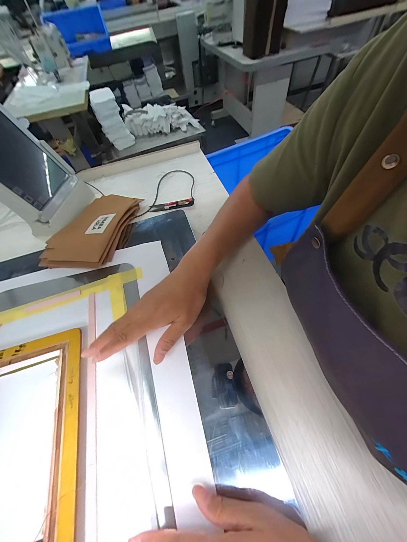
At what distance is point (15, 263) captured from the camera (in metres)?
0.398

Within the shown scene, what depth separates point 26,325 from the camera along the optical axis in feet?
1.056

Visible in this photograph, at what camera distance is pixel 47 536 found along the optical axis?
18.8cm

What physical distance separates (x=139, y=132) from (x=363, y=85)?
1.663 m

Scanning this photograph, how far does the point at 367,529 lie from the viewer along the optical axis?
0.621 ft

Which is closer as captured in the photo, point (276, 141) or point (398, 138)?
point (398, 138)

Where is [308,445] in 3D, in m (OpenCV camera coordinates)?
(0.119, 0.198, 0.228)

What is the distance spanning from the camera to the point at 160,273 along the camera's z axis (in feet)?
1.138

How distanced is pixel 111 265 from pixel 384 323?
1.241ft

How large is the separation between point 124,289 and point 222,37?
2192mm

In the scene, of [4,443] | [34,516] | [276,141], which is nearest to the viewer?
[34,516]

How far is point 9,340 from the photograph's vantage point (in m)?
0.309

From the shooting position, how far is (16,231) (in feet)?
1.581

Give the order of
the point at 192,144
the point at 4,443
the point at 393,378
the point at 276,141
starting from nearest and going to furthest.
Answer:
the point at 393,378
the point at 4,443
the point at 192,144
the point at 276,141

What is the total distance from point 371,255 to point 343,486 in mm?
237

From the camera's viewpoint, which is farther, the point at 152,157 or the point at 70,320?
the point at 152,157

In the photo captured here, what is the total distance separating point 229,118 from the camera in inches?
93.00

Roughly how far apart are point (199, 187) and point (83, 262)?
1.022 feet

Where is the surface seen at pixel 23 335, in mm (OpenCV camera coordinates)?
(-278, 100, 312)

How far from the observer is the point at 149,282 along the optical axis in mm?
341

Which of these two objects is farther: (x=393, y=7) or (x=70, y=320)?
(x=393, y=7)

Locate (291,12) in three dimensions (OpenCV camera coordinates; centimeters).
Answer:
(54.8, -162.1, 126.4)
